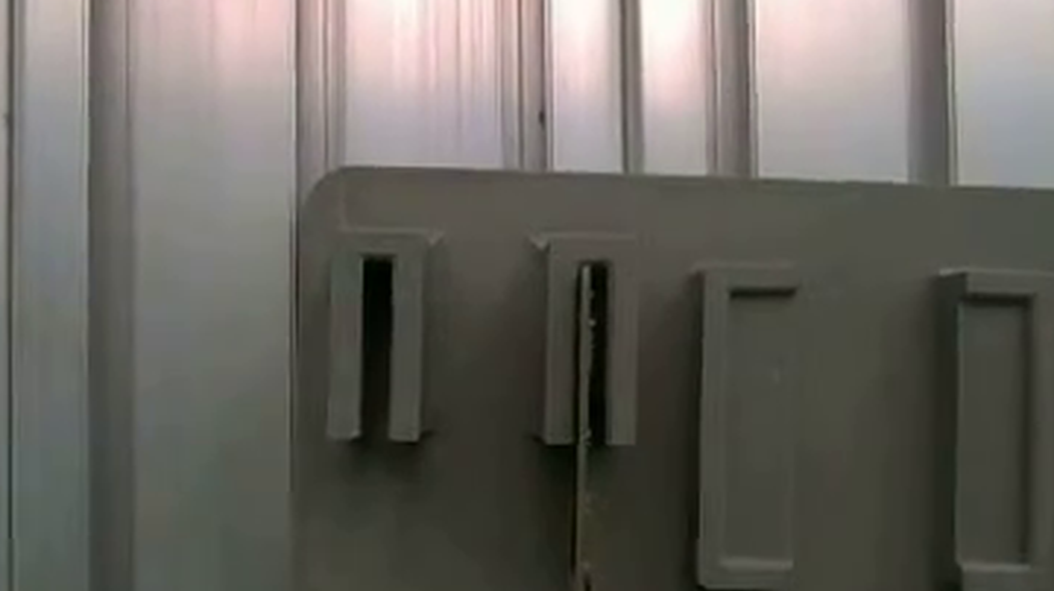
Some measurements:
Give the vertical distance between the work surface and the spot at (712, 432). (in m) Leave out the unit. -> 0.018
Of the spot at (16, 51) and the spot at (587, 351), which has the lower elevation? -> spot at (16, 51)
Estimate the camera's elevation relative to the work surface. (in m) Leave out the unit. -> 0.223
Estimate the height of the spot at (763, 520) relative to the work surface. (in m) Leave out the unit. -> 0.016
